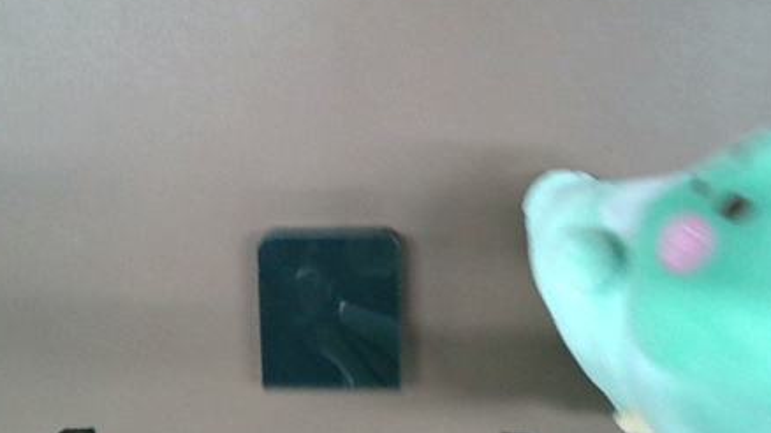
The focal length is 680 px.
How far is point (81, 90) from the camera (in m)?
0.348
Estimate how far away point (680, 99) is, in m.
0.333
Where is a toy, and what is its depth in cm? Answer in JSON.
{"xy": [759, 324], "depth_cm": 17.9}
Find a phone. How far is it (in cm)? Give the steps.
Pixel: (330, 307)
Endpoints: (331, 229), (331, 388)
Size in the image = 388 - 229 = 159 px
True size ~ 8.4 cm
Depth = focal length * true size / size in the image = 680 * 8.4 / 159 = 35.9 cm
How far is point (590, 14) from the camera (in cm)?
32.9
